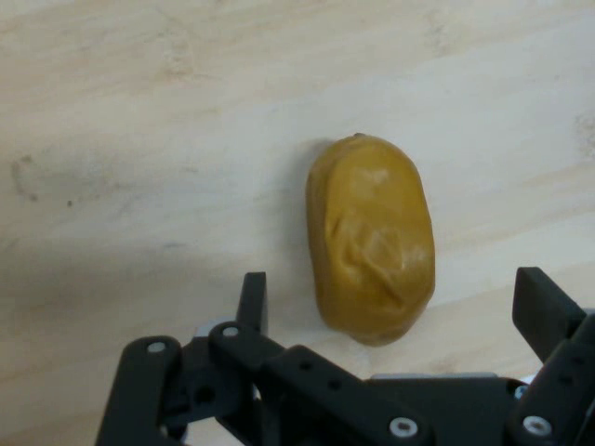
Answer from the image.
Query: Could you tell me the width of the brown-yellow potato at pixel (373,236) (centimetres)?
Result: 4.6cm
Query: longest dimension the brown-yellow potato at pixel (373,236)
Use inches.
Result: 3.3in
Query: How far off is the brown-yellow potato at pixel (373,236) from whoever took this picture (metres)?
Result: 0.204m
